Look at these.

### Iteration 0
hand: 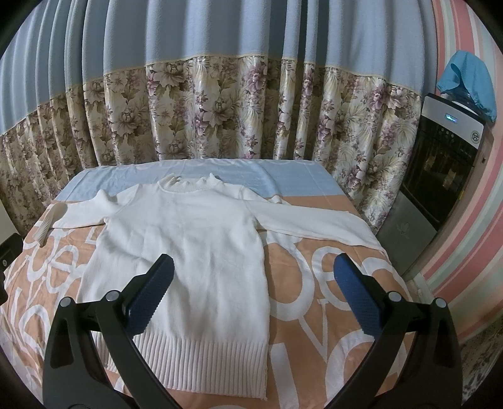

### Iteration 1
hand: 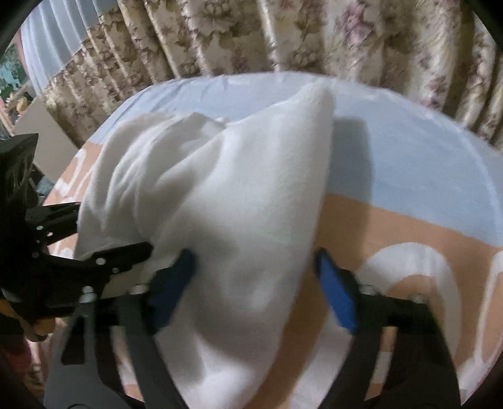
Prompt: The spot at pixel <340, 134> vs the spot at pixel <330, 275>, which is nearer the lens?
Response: the spot at pixel <330, 275>

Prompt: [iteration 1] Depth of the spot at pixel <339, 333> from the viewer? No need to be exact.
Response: about 97 mm

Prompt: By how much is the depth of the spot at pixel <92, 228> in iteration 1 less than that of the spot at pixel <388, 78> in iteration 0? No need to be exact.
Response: 396 mm

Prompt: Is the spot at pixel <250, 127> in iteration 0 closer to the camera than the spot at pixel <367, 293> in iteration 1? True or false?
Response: false

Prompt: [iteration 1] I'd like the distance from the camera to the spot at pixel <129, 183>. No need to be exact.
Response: about 137 mm

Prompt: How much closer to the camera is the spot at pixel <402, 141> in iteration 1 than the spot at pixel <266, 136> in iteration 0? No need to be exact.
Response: 652 mm

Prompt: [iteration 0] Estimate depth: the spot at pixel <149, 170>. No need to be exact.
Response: about 606 mm

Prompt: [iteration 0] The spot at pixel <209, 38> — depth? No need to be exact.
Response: about 516 mm

